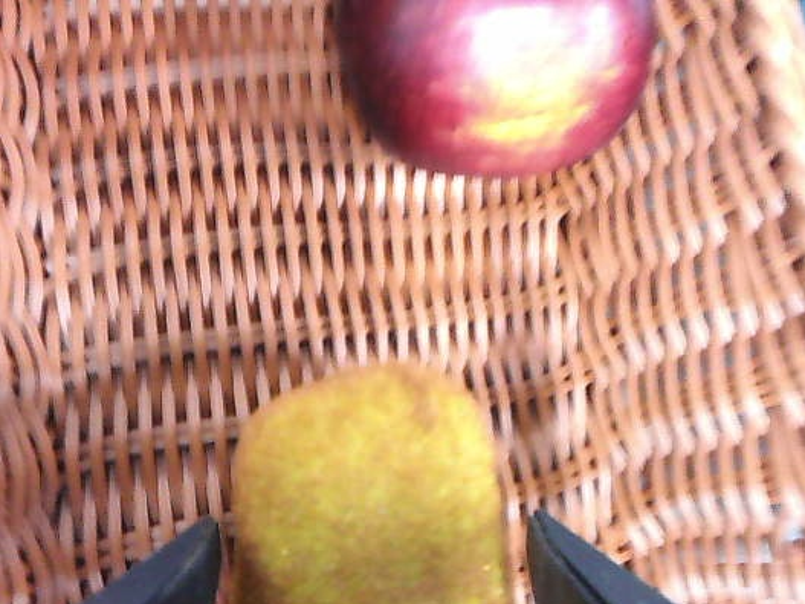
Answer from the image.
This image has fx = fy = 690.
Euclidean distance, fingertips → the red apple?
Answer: Looks like 8.8 centimeters.
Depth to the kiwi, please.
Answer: Depth: 11.4 centimeters.
